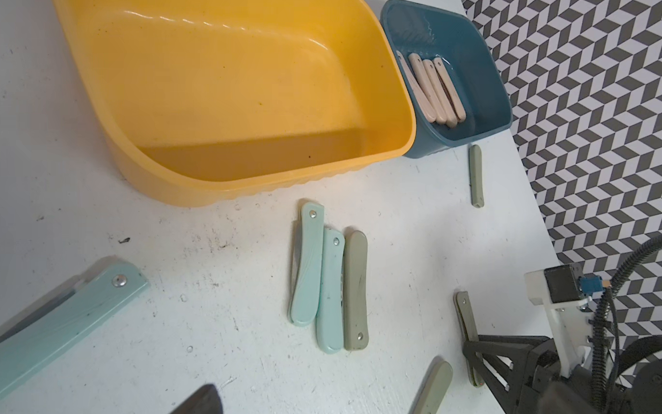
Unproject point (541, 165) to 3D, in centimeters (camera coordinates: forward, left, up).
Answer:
(64.7, -44.6, 8.2)

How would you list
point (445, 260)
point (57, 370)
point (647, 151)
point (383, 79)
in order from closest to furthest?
point (57, 370) → point (383, 79) → point (445, 260) → point (647, 151)

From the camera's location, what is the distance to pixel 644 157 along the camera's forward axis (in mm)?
516

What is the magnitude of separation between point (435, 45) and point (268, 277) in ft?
1.34

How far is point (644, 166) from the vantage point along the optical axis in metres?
0.52

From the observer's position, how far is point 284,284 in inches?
10.50

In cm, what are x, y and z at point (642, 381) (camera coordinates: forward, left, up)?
(18.8, -19.7, -10.3)

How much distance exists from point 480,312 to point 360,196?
8.75 inches

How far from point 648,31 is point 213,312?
72.3cm

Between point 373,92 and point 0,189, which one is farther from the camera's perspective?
point 373,92

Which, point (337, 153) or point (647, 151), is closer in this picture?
point (337, 153)

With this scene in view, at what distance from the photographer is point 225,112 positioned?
275 millimetres

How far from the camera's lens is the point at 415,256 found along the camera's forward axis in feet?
1.20

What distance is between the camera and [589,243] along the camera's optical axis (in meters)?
0.61

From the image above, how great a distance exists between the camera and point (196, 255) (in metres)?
0.23

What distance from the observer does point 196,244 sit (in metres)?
0.24

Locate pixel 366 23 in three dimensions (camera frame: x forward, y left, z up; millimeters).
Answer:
(322, -38, 172)

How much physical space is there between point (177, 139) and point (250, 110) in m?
0.07

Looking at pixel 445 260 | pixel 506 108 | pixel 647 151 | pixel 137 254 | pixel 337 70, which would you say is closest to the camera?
pixel 137 254

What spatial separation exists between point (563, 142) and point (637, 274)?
10.46 inches

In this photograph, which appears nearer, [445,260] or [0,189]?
[0,189]

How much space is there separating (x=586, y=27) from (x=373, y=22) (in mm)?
484

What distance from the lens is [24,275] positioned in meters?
0.19
